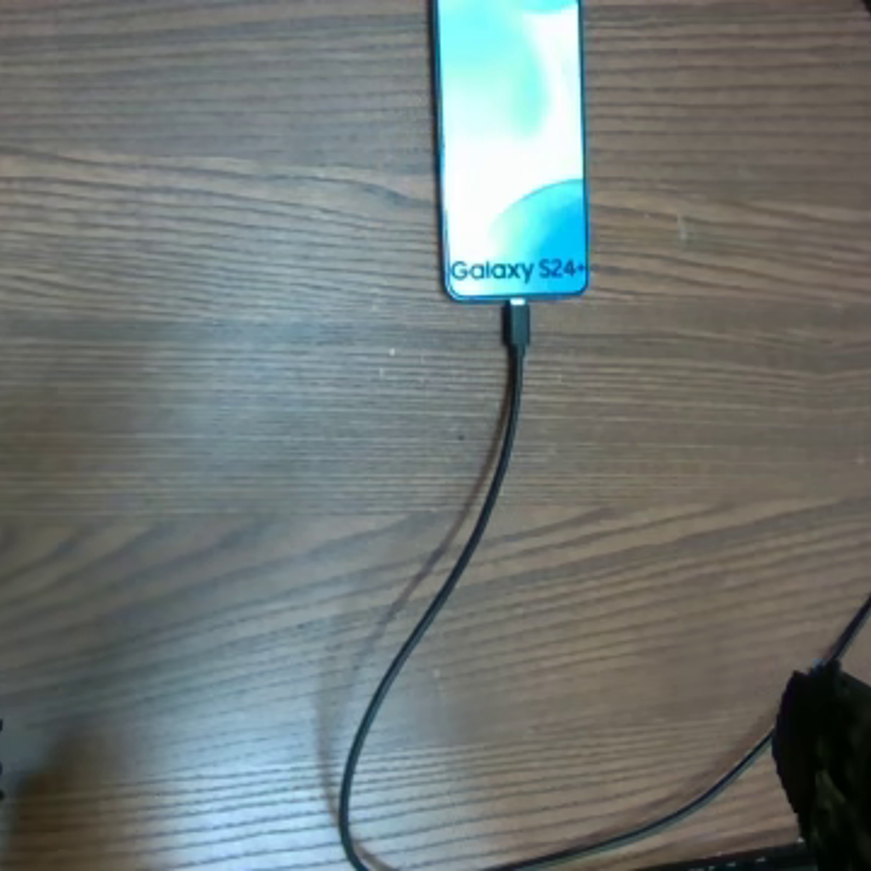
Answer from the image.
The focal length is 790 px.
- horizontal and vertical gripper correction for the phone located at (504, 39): right: 6 centimeters and up: 8 centimeters
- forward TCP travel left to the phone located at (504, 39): 35 centimeters
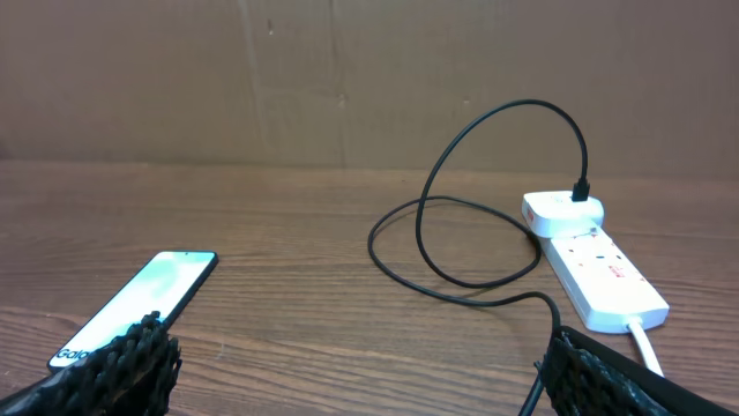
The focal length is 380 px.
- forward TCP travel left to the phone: 24 centimeters
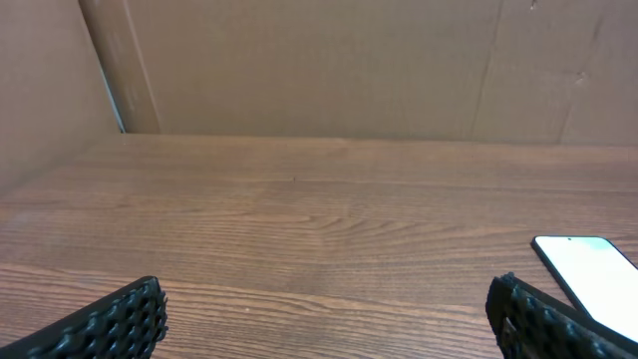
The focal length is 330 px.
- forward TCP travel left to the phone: 16 centimeters
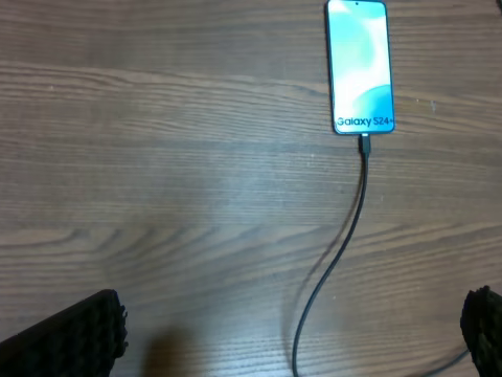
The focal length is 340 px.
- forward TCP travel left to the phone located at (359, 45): 36 centimeters
